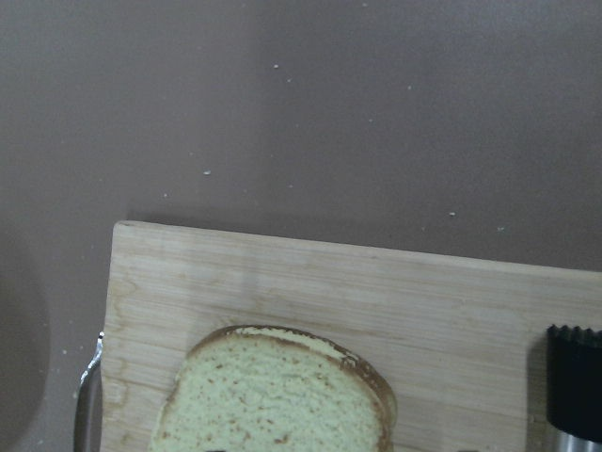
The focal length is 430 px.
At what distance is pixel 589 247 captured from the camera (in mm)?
196

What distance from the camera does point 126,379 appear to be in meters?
0.237

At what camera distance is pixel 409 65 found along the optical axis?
0.219 m

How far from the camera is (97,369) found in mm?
259

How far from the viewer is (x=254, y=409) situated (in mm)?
197

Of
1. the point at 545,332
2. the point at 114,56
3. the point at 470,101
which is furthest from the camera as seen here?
the point at 114,56

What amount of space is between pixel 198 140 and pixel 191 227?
0.050 metres

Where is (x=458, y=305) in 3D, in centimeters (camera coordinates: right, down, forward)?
(7.0, 3.6, 19.5)

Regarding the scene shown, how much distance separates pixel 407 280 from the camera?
200mm

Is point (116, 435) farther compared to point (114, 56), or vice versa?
point (114, 56)

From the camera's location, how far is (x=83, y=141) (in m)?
0.270

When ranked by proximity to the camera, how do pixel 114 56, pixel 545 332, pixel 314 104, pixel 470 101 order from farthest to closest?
pixel 114 56 > pixel 314 104 > pixel 470 101 > pixel 545 332

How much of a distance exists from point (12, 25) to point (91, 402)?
249 mm

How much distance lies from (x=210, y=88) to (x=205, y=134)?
0.026m

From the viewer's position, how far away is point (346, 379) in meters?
0.187

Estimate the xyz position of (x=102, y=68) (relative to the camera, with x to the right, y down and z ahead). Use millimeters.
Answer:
(-123, -96, 267)

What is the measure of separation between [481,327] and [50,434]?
0.865 ft

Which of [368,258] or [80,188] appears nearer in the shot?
[368,258]

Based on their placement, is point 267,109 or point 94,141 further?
point 94,141

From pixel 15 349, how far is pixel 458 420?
269 millimetres

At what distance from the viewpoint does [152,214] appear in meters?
0.255

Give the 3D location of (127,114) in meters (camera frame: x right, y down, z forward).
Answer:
(-0.105, -0.066, 0.262)

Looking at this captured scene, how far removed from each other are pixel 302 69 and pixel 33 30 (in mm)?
187
